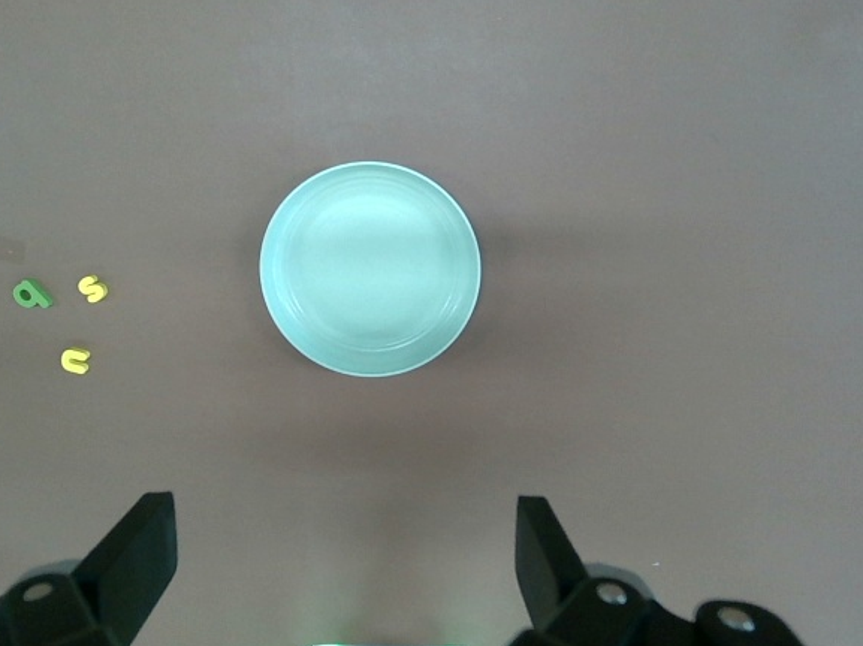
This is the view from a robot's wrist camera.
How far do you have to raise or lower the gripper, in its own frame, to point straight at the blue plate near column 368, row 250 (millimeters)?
60 up
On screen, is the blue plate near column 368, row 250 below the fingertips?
no
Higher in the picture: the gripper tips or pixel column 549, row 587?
the gripper tips
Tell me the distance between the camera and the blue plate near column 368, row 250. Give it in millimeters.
536
